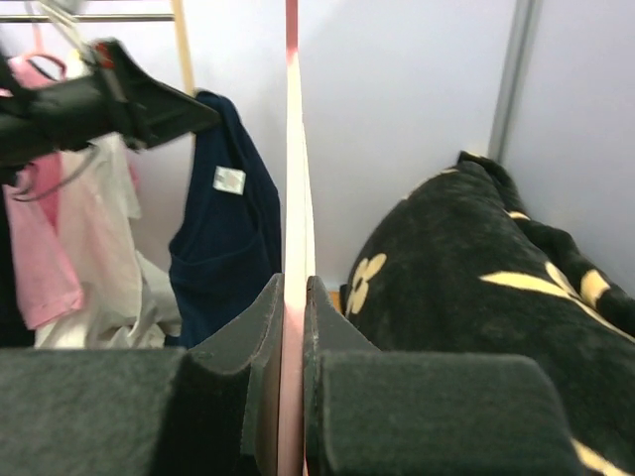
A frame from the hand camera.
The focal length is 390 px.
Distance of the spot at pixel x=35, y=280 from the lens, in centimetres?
The depth is 49.0 cm.
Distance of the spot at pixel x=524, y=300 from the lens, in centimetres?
The depth is 33.6 cm.
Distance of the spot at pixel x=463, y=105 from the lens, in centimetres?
The depth is 72.5 cm.
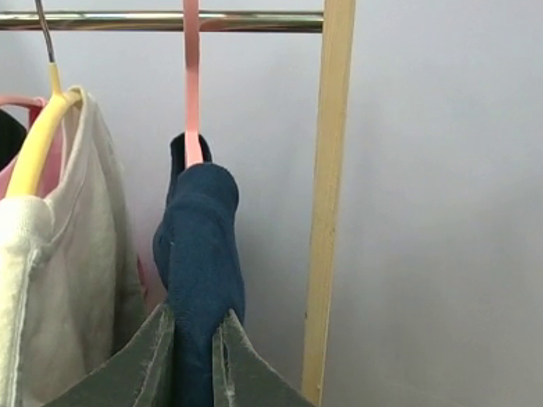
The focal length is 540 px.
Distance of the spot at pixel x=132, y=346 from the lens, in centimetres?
The depth is 10.7 cm.
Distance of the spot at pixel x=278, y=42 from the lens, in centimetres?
The depth is 46.0 cm.
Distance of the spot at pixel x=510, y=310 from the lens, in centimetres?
The depth is 44.0 cm.
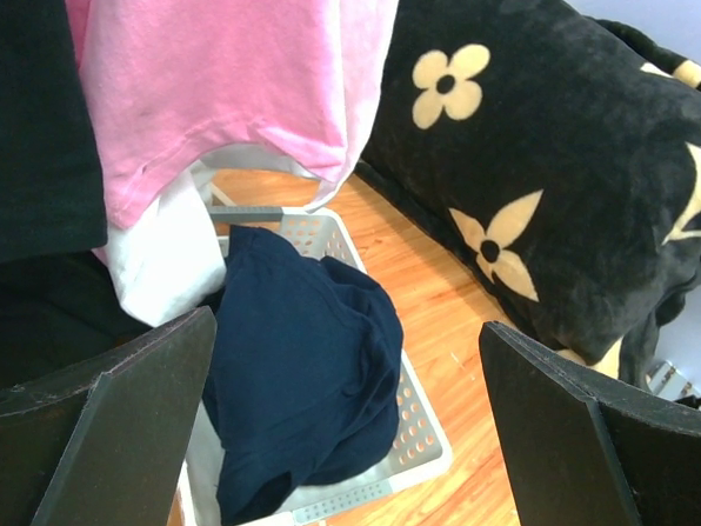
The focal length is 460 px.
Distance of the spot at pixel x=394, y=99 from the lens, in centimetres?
The depth is 62.3 cm.
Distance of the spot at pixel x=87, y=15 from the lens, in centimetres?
The depth is 20.5 cm.
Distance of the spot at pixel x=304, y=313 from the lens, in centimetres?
The depth is 33.8 cm.
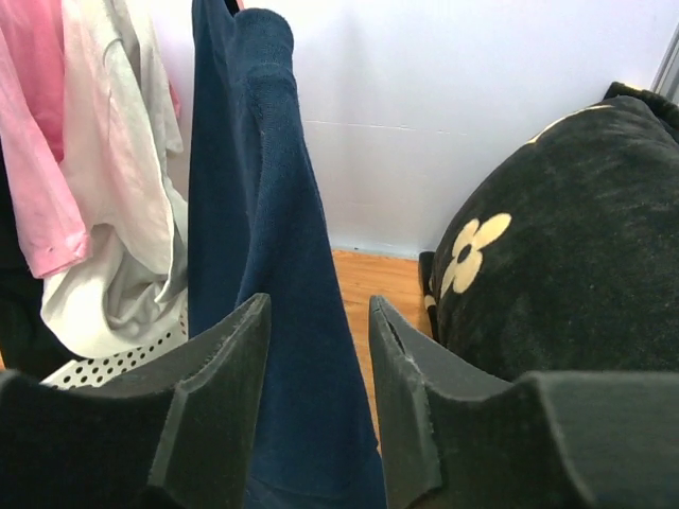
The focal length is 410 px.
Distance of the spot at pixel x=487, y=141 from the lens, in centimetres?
The depth is 67.1 cm.
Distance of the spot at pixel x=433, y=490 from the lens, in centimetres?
The depth is 6.5 cm.
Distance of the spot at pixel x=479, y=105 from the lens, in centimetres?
The depth is 64.4 cm.
